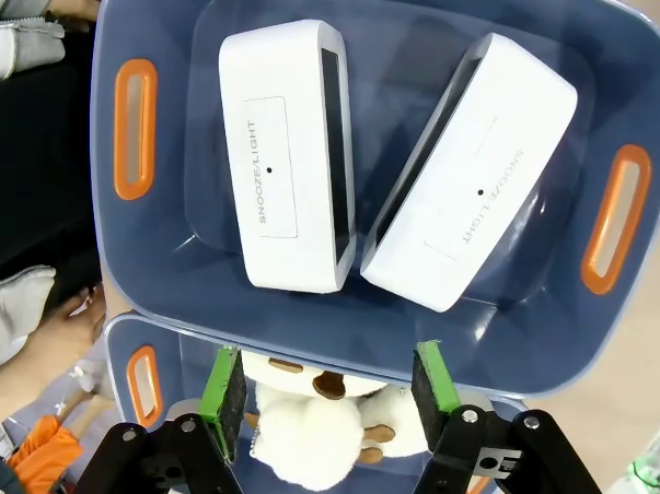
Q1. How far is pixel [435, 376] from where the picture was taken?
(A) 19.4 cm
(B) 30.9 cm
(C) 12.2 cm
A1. C

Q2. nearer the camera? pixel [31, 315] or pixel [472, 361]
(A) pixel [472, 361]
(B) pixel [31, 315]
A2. A

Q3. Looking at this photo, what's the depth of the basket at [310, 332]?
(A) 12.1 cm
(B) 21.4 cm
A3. B

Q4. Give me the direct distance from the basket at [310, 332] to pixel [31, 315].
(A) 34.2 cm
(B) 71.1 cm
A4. A

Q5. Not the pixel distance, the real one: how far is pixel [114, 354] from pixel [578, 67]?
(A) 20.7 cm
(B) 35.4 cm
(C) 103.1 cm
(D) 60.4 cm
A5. B

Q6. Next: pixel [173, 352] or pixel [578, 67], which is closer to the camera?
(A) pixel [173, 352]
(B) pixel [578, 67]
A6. B

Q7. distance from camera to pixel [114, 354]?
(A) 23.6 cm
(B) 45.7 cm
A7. A

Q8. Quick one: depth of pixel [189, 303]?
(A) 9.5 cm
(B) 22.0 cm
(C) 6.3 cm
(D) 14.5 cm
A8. B

